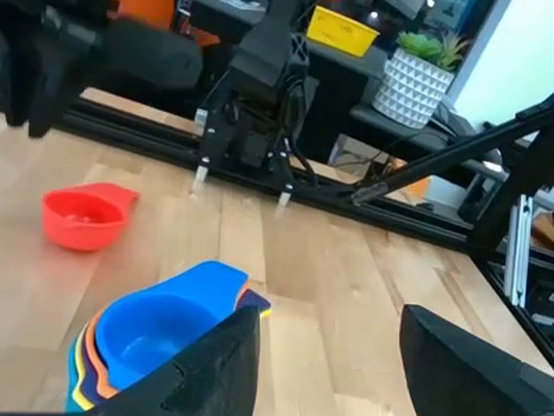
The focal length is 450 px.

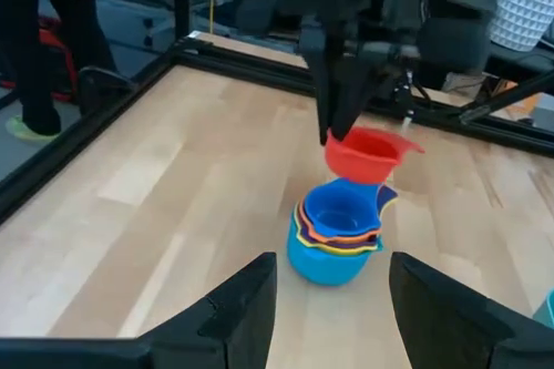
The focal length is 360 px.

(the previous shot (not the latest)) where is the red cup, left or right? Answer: left
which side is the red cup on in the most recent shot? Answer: right
